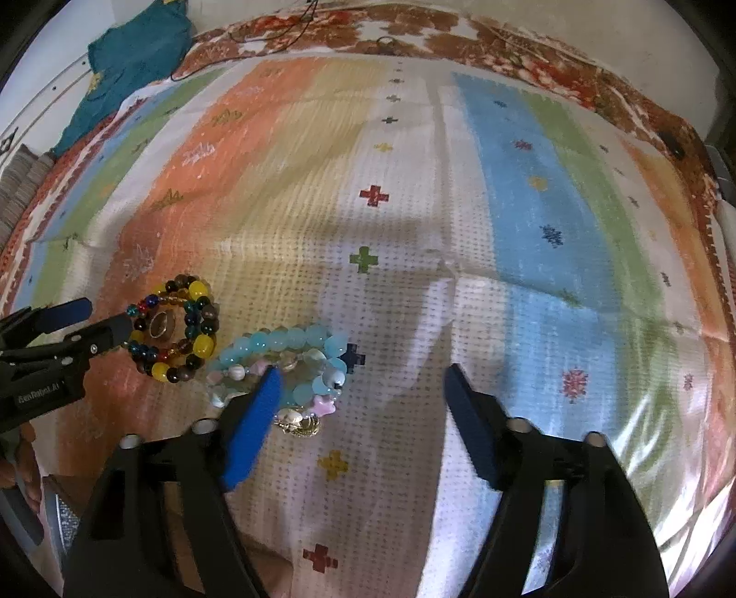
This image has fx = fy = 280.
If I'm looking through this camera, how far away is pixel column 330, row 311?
15.4 centimeters
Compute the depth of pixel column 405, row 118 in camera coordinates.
23.6 centimeters
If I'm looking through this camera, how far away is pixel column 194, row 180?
20.6 centimeters
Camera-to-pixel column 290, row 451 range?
12.5 centimeters
